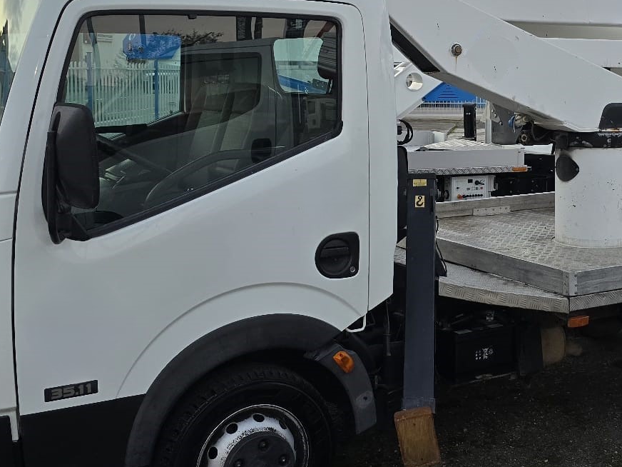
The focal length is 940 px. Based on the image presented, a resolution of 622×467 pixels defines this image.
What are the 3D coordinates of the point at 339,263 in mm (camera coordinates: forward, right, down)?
(3747, 116, 116)

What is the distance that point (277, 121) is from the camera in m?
3.64

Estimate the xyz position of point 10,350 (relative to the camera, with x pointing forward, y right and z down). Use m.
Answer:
(3.32, -0.97, 0.37)

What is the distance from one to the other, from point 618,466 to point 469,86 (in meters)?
1.94

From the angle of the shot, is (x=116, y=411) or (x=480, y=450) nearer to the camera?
(x=116, y=411)

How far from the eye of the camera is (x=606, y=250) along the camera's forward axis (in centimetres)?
462

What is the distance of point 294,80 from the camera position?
11.9ft

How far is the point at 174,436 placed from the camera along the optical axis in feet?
11.7

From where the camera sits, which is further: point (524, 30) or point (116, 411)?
point (524, 30)

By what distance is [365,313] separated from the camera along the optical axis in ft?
12.6

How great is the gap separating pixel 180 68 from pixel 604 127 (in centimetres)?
216

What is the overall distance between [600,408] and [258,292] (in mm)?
2535

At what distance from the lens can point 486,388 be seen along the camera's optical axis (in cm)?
566

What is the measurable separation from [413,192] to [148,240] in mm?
1145

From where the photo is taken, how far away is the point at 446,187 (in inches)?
307

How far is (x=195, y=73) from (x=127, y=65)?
0.24 m

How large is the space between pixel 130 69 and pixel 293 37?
2.03 ft

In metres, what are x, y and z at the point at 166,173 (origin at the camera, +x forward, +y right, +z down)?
(3.51, -0.52, -0.22)

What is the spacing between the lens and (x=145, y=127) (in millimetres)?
3502

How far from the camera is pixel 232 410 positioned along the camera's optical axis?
365 cm
